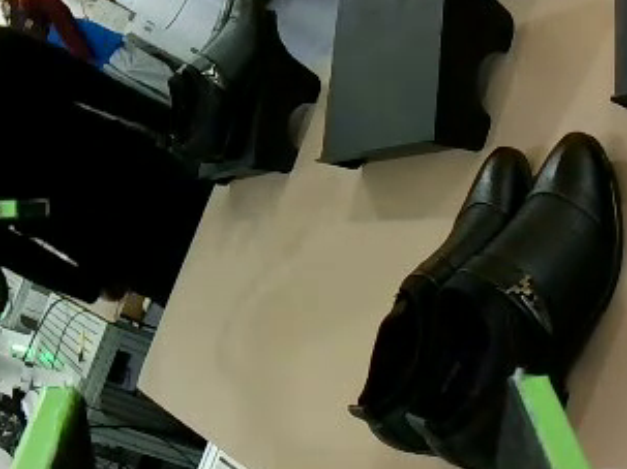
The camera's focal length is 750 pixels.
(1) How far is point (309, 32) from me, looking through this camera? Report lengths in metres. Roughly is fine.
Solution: Around 3.8 meters
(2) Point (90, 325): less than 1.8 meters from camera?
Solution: Nope
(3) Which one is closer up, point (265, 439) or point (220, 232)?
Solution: Point (265, 439)
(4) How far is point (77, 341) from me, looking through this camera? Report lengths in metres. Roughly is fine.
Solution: Around 2.3 meters
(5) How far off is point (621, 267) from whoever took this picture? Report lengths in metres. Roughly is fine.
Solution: Around 0.5 meters
